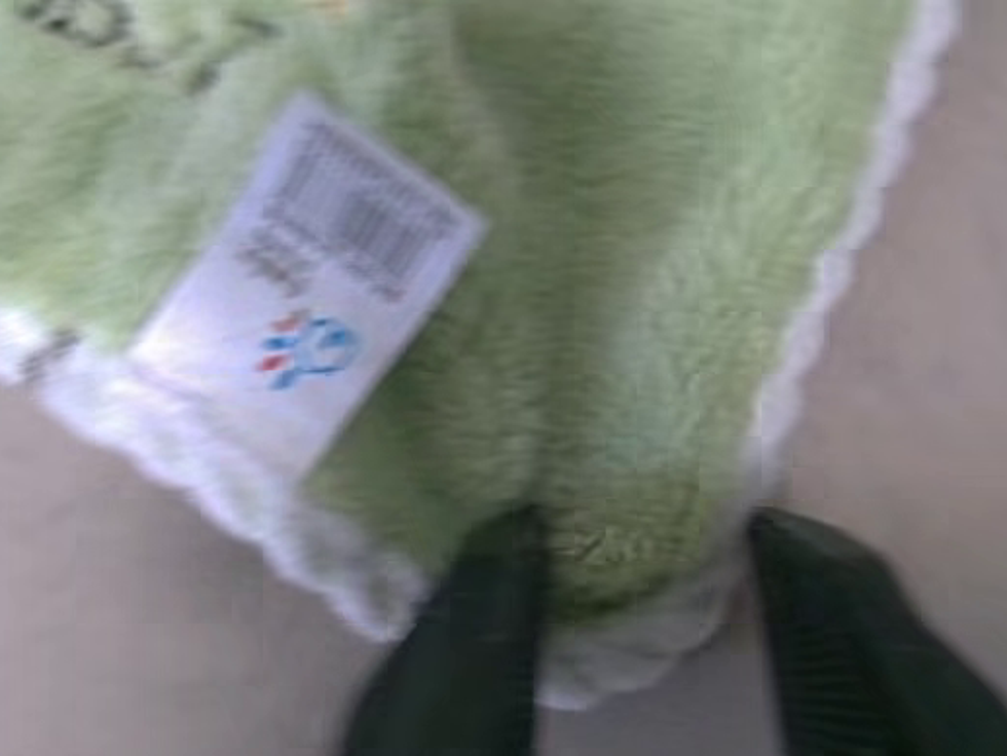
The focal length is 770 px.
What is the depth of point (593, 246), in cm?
9.4
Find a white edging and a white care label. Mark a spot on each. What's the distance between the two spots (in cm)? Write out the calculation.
White edging: at (316, 550), depth ≈ 9.5 cm
White care label: at (343, 244), depth ≈ 8.5 cm
Difference across the image ≈ 3.6 cm
Depth difference = 9.5 − 8.5 = 1.0 cm
Distance = √(difference across the image² + depth difference²) = √(3.6² + 1.0²) = 3.7 cm
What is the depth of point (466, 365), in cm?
9.1
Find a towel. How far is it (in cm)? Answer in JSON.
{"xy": [676, 166], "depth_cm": 9.7}
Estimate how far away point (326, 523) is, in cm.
9.3
